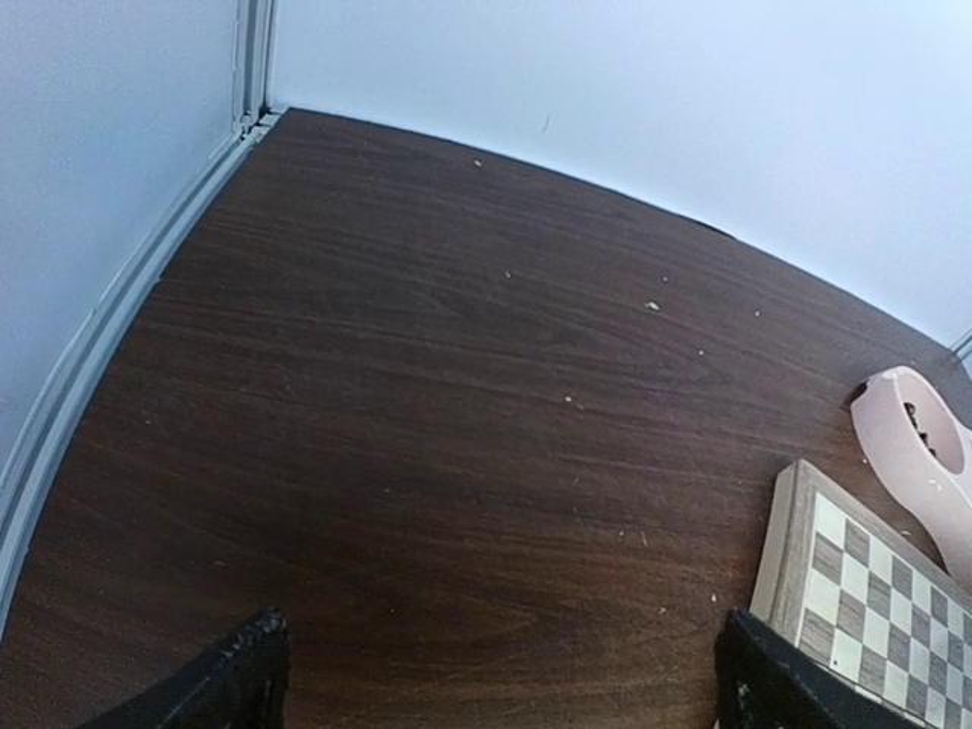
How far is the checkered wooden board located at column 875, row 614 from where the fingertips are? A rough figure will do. 0.32 m
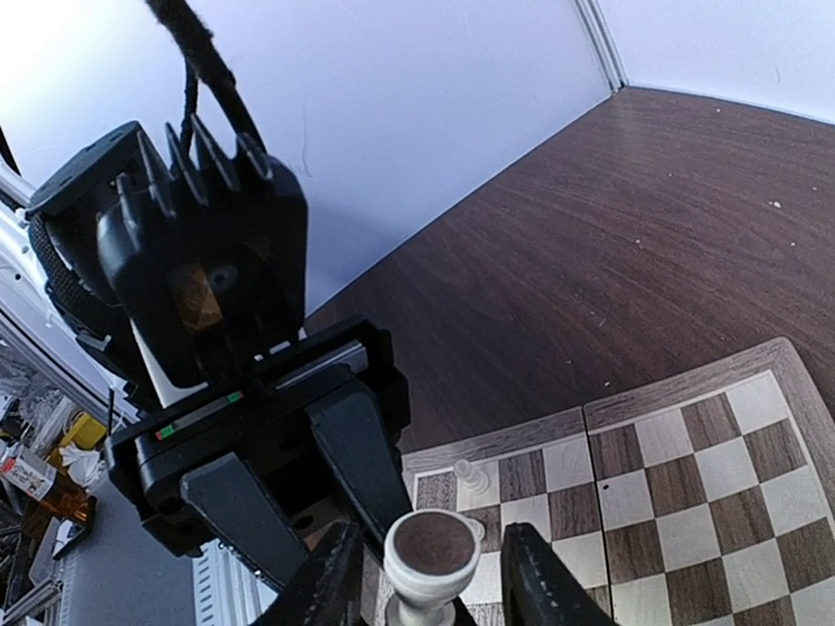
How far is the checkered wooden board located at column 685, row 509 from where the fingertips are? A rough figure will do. 0.17 m
